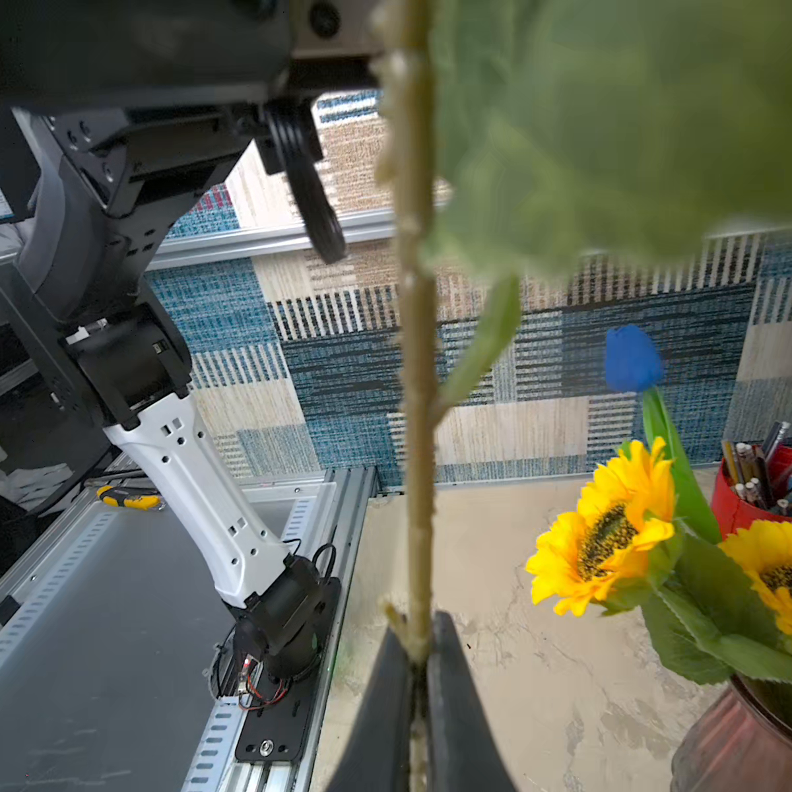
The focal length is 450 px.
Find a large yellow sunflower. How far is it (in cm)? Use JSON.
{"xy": [600, 540], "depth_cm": 21.8}
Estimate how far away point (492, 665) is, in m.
0.491
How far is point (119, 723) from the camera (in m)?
0.509
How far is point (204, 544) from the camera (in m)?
0.417
